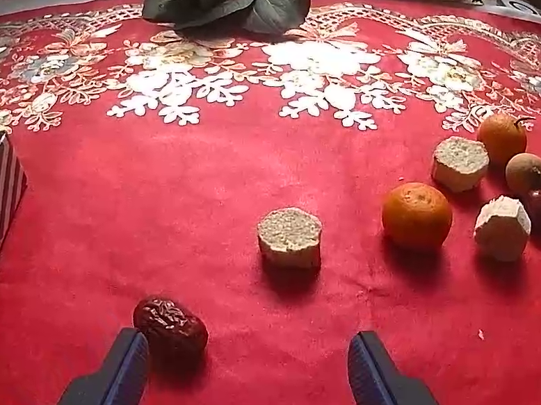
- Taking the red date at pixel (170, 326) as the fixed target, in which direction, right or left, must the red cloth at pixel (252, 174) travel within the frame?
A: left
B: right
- A
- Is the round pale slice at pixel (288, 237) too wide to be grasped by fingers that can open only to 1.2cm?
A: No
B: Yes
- B
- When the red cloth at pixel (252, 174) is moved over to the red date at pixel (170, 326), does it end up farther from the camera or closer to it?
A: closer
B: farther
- A
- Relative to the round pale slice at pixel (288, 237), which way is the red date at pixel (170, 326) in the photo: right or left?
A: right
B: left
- B
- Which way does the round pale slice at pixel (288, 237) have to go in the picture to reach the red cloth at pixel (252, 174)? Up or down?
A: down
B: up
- B
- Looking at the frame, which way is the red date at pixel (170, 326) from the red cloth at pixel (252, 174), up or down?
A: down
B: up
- A
